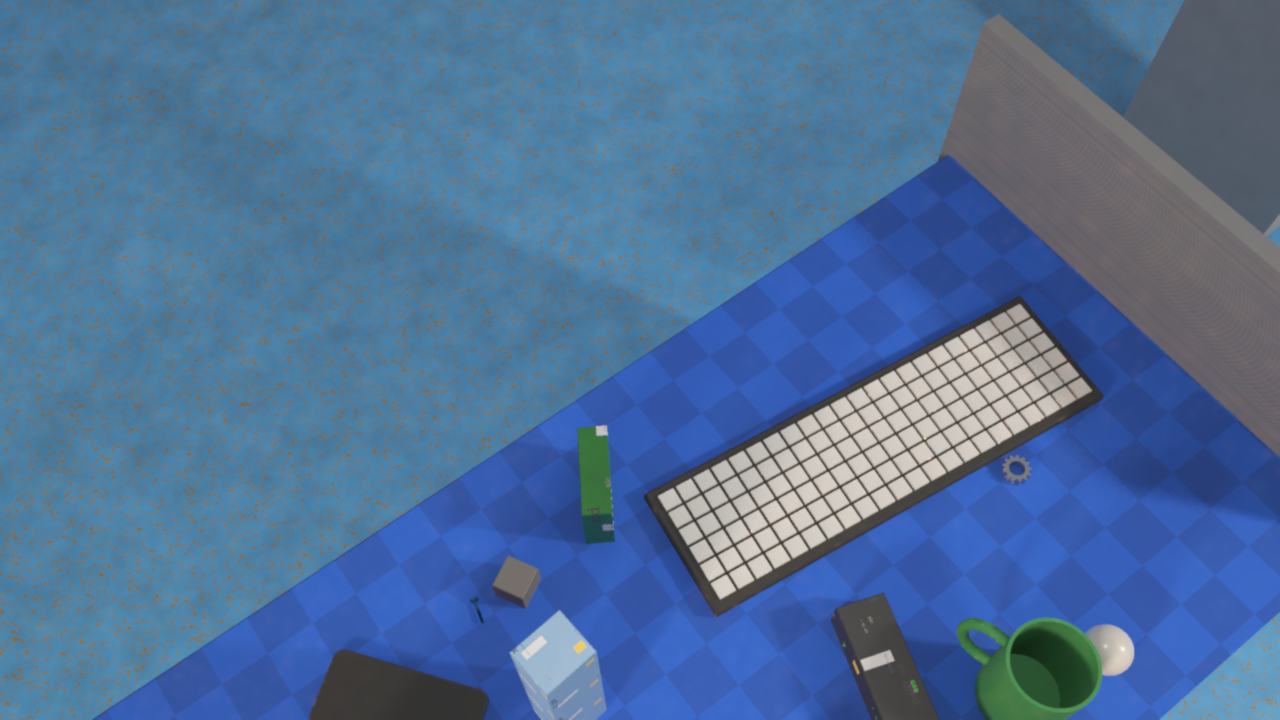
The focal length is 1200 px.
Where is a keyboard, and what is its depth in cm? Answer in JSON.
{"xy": [868, 453], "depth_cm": 111.9}
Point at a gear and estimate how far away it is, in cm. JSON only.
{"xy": [1018, 463], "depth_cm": 112.5}
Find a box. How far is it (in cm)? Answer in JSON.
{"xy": [560, 672], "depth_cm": 85.0}
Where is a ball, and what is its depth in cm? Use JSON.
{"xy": [1112, 648], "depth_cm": 100.5}
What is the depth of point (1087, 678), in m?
0.958
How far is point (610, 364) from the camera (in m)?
1.903
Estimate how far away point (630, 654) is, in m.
1.050
